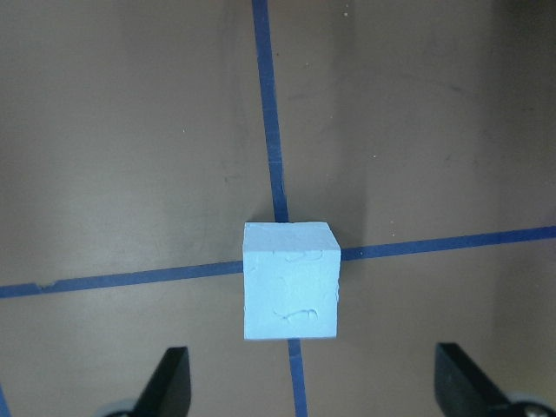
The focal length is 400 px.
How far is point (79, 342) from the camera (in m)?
0.311
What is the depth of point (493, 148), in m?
0.284
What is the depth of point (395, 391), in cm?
33.4
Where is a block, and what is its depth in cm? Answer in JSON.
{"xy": [290, 258], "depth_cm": 23.9}
